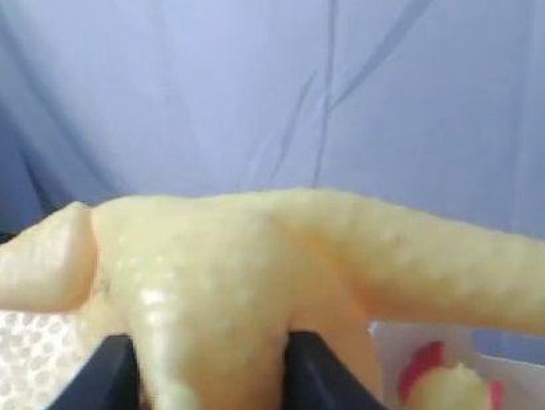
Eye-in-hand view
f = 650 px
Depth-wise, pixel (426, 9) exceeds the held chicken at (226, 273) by 0.377 meters.
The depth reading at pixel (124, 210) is 0.138 meters.
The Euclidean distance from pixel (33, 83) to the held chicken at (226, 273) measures 0.749 meters.
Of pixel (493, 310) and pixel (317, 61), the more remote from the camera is pixel (317, 61).
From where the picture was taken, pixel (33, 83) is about 0.782 meters away.
